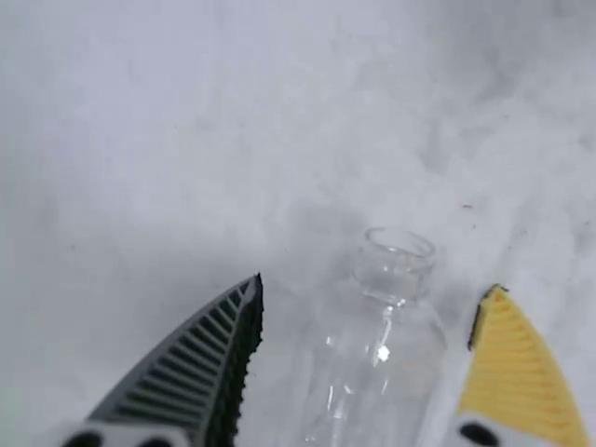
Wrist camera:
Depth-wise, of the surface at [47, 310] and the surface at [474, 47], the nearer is the surface at [474, 47].
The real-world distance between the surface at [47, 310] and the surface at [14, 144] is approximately 5.7 cm.
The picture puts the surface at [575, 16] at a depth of 10.5 cm.
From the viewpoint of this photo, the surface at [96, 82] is 11.8 cm away.
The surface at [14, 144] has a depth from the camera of 12.6 cm.
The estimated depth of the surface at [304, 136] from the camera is 12.0 cm.
